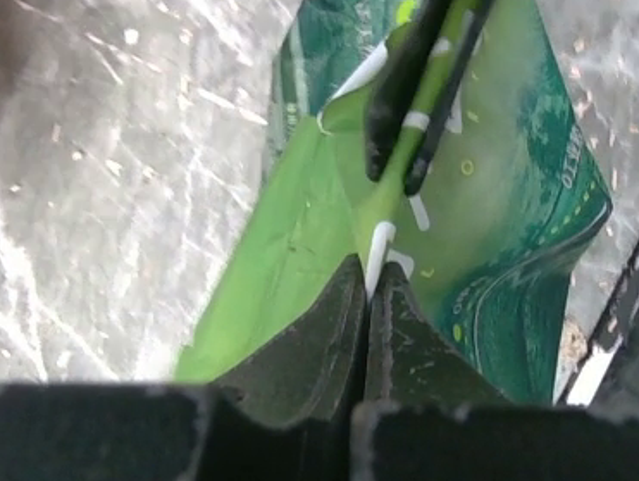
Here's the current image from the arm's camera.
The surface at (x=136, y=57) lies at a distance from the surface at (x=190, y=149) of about 5.1cm.
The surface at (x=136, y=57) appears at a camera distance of 32.8cm.
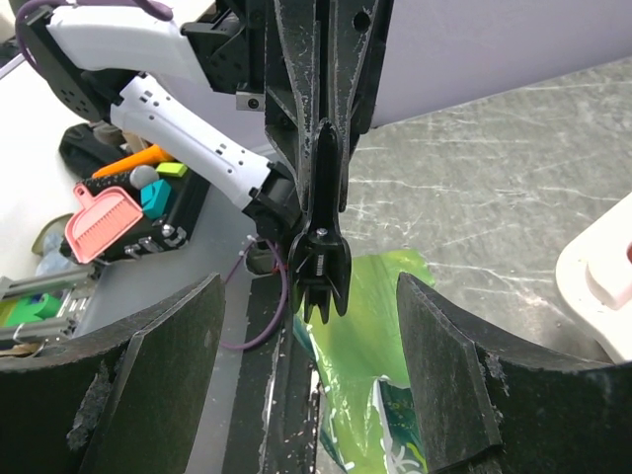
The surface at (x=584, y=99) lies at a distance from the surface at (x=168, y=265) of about 74.7cm.
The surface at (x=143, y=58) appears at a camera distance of 35.6cm.
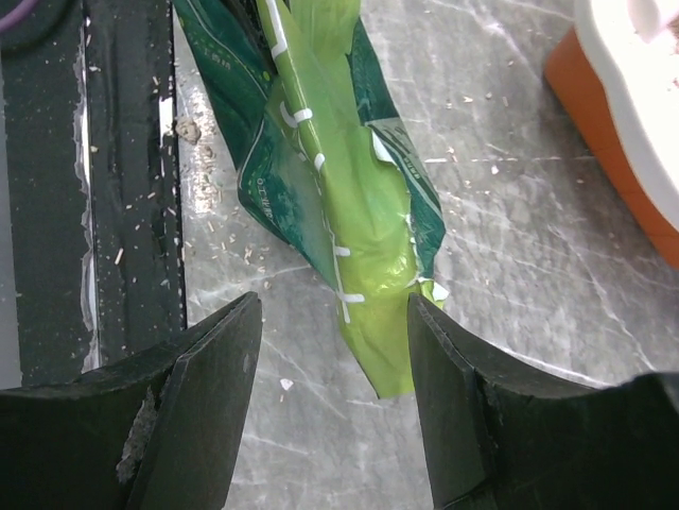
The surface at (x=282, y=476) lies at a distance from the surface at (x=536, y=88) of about 38.2cm.
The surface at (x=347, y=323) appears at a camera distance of 16.1cm.
